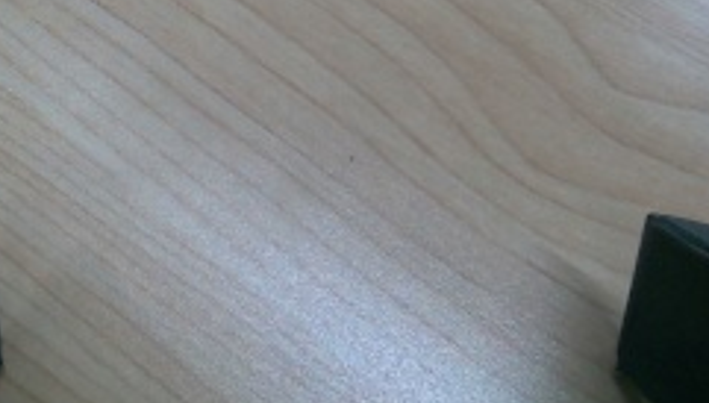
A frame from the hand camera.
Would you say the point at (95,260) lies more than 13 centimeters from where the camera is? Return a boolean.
false
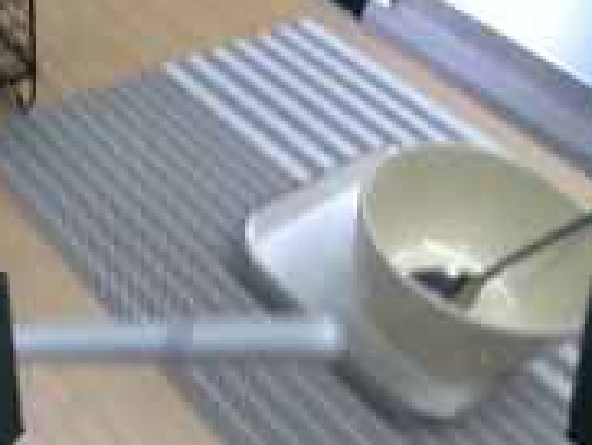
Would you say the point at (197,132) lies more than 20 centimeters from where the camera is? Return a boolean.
true
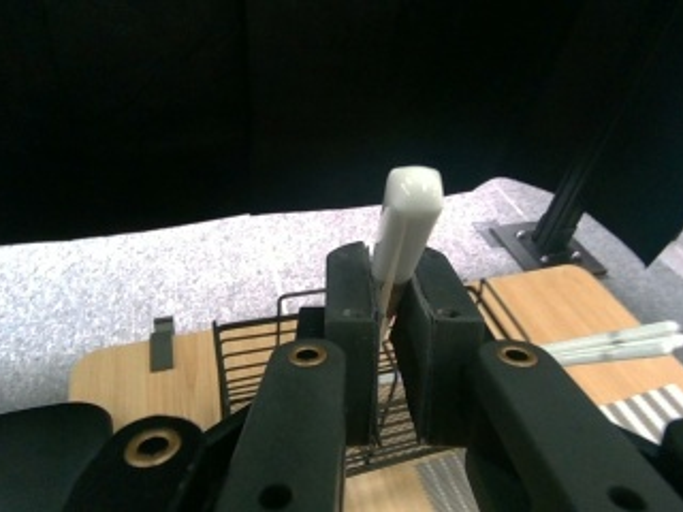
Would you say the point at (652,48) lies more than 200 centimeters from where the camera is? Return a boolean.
false
